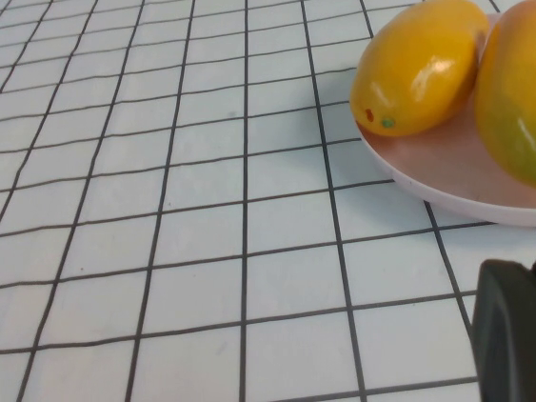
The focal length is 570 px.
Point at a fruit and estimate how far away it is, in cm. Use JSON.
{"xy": [415, 75], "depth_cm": 29.7}
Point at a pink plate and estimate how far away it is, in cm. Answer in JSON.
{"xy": [443, 164], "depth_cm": 31.7}
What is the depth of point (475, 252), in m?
0.272
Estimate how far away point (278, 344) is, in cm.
25.2
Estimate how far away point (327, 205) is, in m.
0.310
